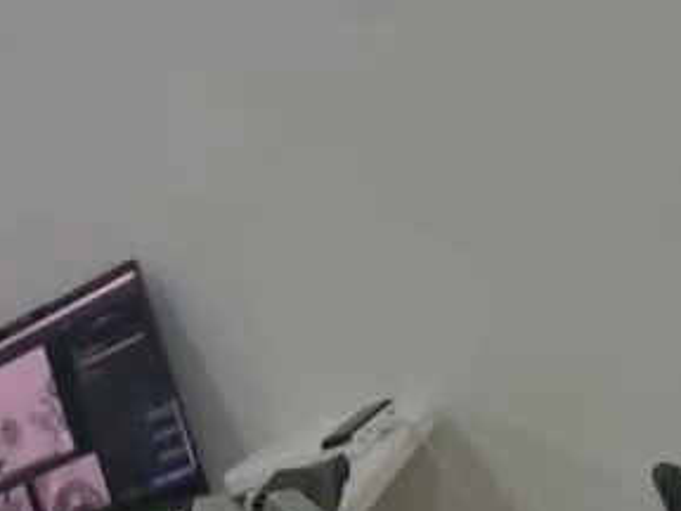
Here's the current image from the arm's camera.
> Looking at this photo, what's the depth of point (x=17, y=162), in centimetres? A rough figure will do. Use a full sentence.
Relative to the camera, point (x=17, y=162) sits at a depth of 89 centimetres.
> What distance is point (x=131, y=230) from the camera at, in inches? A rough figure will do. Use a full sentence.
In camera coordinates, point (x=131, y=230) has a depth of 33 inches.
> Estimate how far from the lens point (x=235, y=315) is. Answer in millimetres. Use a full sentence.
Point (x=235, y=315) appears at a camera distance of 803 millimetres.
